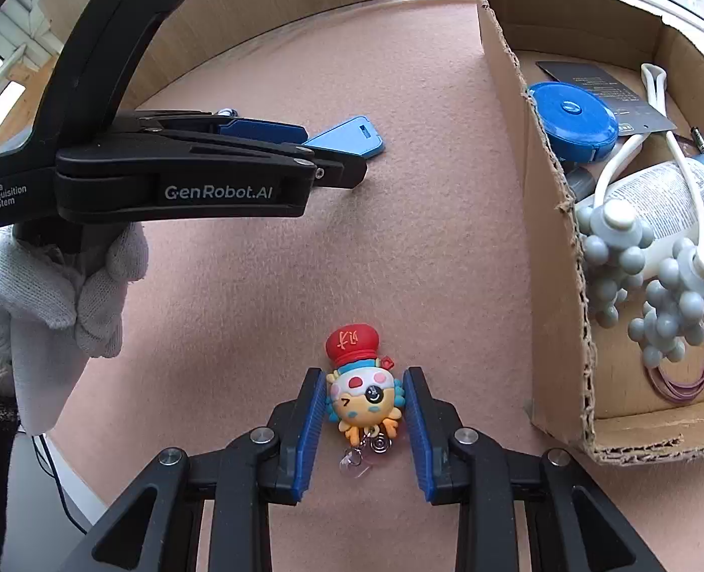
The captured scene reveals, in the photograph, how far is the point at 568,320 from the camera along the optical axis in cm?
6.3

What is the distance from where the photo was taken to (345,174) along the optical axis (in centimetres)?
15.0

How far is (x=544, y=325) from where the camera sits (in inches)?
3.53

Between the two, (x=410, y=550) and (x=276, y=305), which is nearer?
(x=410, y=550)

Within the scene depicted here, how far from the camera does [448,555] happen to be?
0.303 feet

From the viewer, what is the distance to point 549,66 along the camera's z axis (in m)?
0.138

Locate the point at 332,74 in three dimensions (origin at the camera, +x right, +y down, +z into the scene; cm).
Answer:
(-1.8, -17.3, 21.1)

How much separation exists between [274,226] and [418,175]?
0.282 ft

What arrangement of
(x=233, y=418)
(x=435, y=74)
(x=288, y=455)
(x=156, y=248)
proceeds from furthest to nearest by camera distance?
(x=156, y=248)
(x=435, y=74)
(x=233, y=418)
(x=288, y=455)

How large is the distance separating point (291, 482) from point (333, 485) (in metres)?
0.071

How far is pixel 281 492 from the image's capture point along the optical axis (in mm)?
63

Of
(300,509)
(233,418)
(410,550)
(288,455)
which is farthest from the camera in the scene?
(233,418)

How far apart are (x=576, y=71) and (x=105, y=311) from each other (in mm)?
302

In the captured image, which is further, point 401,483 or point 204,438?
point 204,438

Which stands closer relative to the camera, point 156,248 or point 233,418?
point 233,418

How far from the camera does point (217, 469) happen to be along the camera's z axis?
67 millimetres

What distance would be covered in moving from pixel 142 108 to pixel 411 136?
1.732ft

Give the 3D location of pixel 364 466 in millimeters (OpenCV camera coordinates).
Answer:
(5, 78, 119)

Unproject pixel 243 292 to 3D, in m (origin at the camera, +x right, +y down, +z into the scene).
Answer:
(-0.061, 0.003, 0.169)

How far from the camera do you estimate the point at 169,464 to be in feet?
0.199

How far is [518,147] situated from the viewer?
118 millimetres

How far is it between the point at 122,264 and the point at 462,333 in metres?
0.150
